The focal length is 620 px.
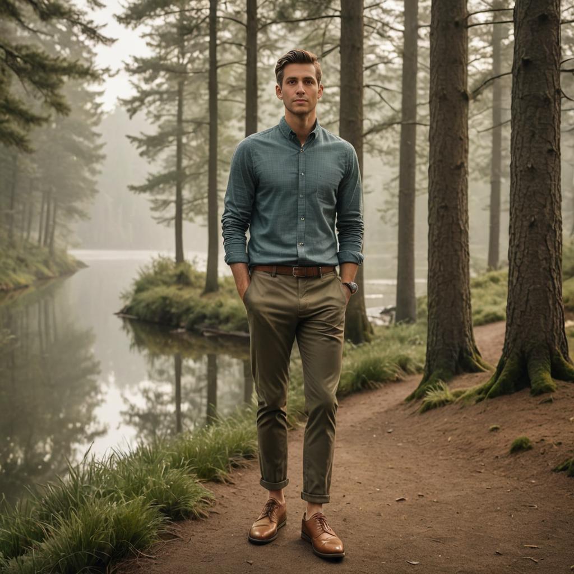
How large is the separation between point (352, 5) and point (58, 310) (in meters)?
14.6

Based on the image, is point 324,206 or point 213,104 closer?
point 324,206

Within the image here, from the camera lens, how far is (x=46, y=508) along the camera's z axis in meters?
4.22

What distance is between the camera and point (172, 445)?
19.2ft

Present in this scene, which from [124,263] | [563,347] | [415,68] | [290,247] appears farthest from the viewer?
[124,263]

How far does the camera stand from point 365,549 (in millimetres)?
3479

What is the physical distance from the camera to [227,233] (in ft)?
11.2

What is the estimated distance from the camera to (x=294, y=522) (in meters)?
3.91

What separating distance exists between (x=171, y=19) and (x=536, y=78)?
2346 centimetres

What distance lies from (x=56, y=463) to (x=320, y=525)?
4641mm

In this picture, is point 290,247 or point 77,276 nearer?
point 290,247

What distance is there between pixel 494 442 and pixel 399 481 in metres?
0.99

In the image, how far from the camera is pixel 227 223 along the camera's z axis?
11.3 feet

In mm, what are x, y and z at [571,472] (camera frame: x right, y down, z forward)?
(2034, 1324, 4398)

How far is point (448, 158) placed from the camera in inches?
279

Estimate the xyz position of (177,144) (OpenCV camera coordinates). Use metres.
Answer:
(-4.32, -5.63, 24.36)

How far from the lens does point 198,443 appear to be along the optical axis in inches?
217

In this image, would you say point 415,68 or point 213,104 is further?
point 213,104

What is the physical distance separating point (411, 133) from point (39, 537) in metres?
12.6

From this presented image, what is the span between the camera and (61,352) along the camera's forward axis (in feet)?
45.1

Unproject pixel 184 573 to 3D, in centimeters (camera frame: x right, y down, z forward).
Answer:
(-53, 149, 320)

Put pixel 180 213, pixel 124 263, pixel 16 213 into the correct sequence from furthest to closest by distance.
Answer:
pixel 124 263 → pixel 16 213 → pixel 180 213

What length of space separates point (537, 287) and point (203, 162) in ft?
63.9
